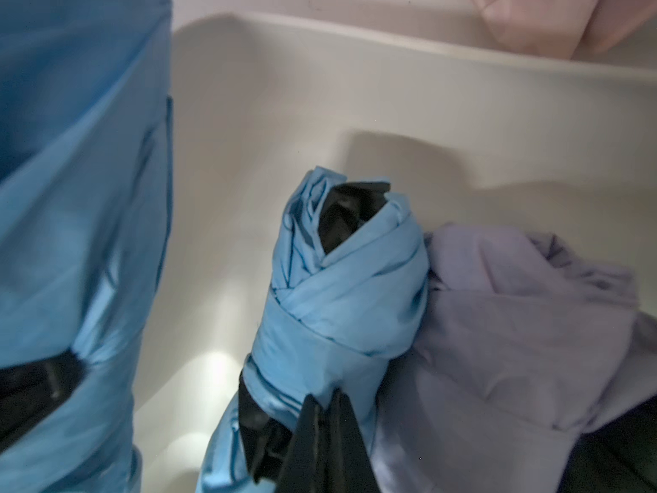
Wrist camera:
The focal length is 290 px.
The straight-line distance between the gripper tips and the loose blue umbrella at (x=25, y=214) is 9.0 centimetres.
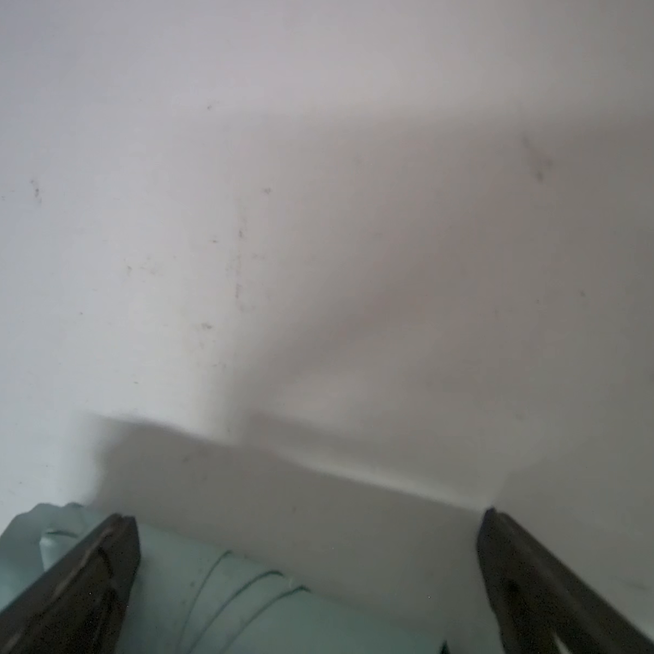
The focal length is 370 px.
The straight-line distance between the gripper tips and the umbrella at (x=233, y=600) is 2.4 centimetres.
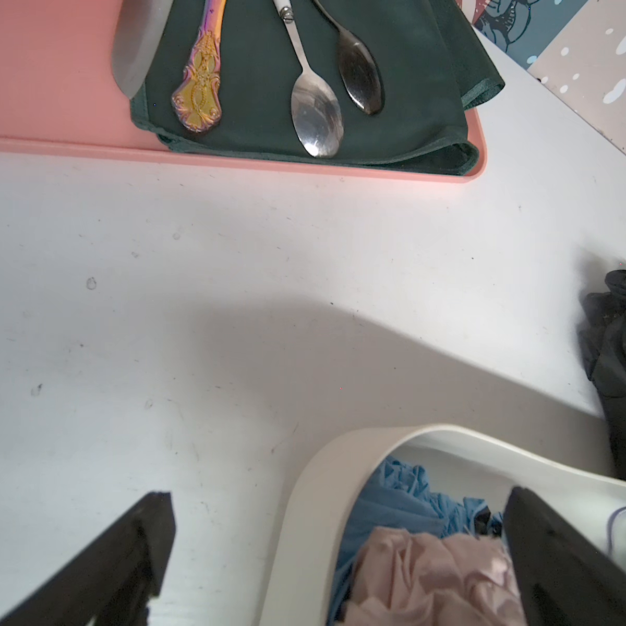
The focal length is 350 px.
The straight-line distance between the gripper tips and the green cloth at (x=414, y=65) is 29.5 centimetres.
